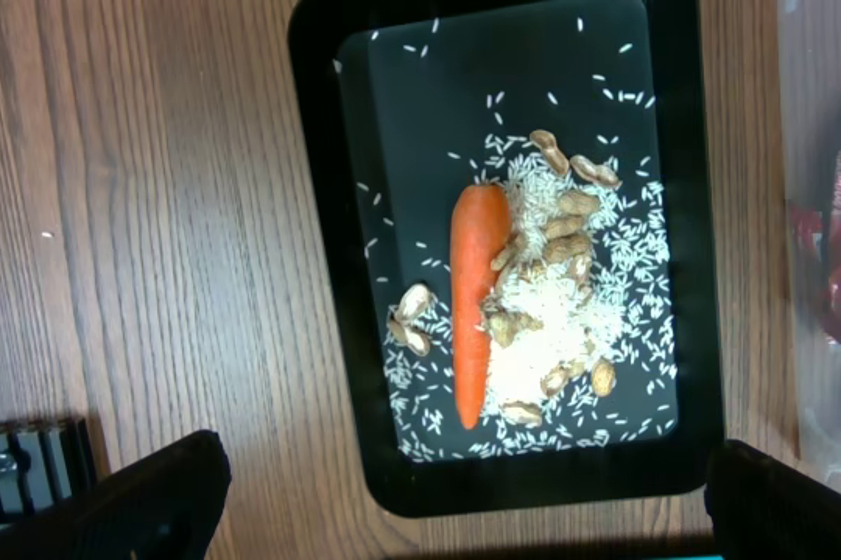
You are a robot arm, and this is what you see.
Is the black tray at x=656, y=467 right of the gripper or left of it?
right

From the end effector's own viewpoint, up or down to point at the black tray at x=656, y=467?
down

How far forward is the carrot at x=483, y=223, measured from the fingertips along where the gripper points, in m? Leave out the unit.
0.172

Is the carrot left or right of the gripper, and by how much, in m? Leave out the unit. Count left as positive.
-0.008

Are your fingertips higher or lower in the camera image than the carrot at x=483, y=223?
lower

